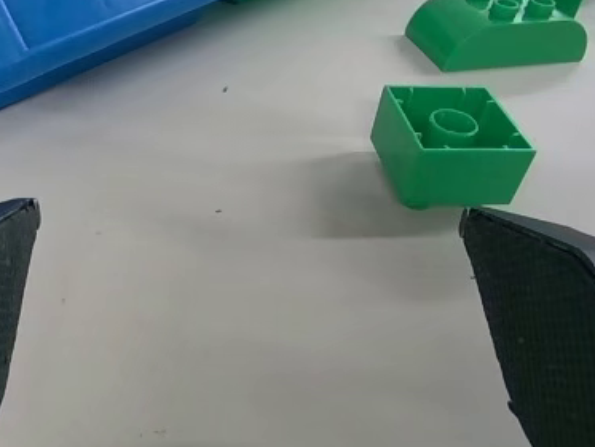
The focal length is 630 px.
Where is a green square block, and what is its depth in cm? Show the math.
Location: (449, 144)
Edge pixels: (375, 147), (531, 147)
Apparent size = 531 - 375 = 156 px
Actual size ≈ 4.0 cm
Distance from the camera = focal length × actual size / apparent size = 630 × 4.0 / 156 = 16.2 cm
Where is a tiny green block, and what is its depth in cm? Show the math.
Location: (469, 27)
Edge pixels: (407, 30), (572, 18)
Apparent size = √((572 - 407)² + (30 - 18)²) = 165 px
Actual size ≈ 5.9 cm
Distance from the camera = focal length × actual size / apparent size = 630 × 5.9 / 165 = 22.5 cm
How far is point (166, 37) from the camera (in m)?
0.238
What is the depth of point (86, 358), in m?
0.129
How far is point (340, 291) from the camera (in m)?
0.146
